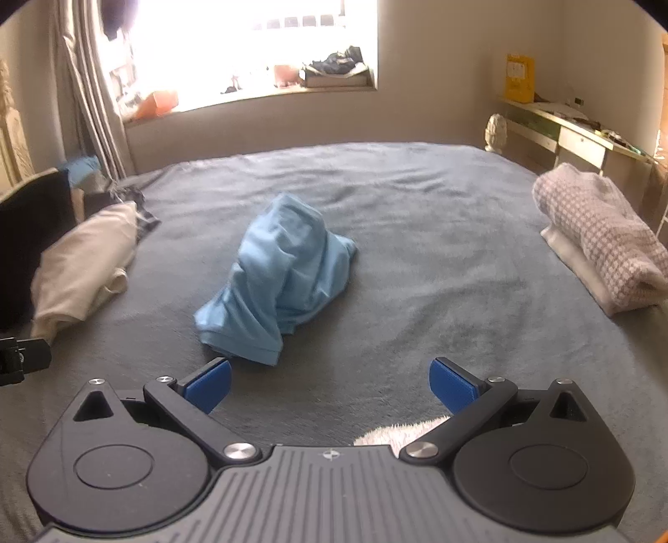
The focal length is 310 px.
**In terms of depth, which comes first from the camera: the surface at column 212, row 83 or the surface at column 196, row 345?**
the surface at column 196, row 345

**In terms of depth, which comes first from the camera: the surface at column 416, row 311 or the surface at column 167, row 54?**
the surface at column 416, row 311

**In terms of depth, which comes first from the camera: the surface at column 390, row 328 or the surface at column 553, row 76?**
the surface at column 390, row 328

